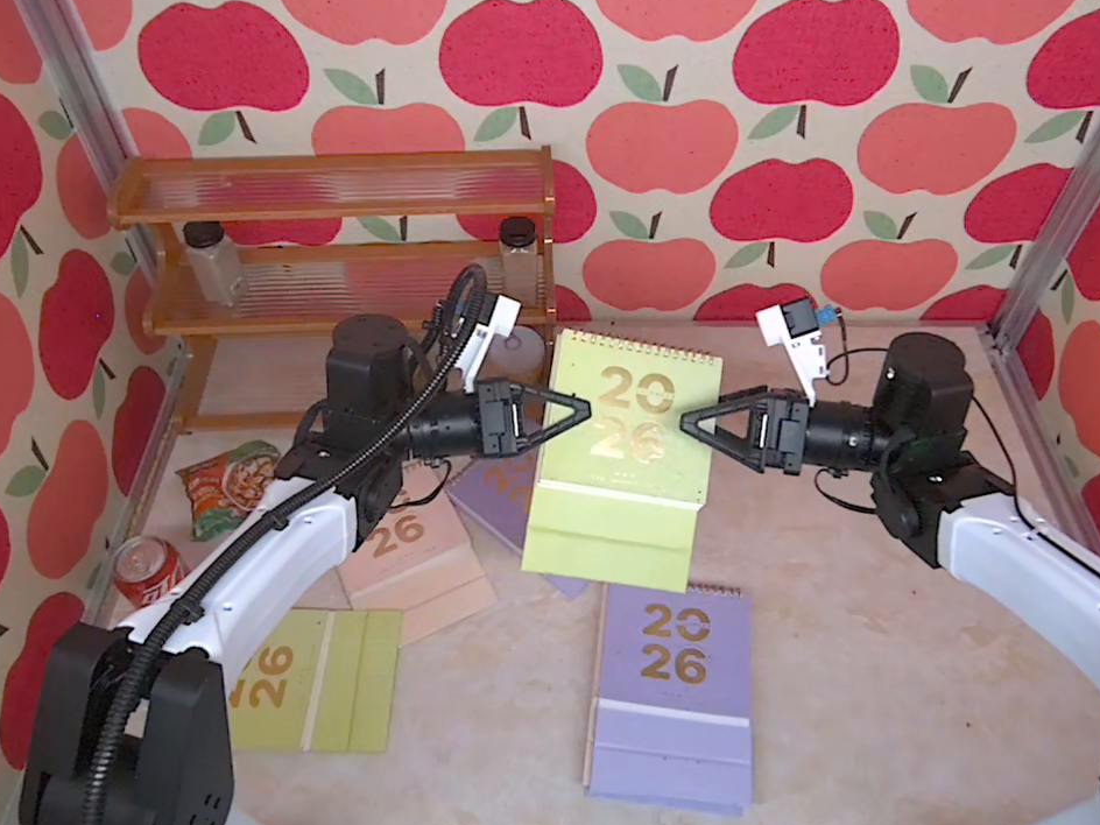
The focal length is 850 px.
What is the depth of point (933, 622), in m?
0.944
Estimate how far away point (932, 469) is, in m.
0.692
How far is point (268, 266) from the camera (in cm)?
118.2
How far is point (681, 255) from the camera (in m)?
1.179
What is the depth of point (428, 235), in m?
1.151
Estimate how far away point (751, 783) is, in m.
0.805
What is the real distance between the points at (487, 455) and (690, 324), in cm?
65.1
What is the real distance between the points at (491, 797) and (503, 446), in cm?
36.8
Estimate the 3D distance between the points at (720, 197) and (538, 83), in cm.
28.4
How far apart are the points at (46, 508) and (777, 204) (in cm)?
93.7
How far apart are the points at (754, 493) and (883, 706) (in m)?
0.282
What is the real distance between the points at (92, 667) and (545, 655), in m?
0.548
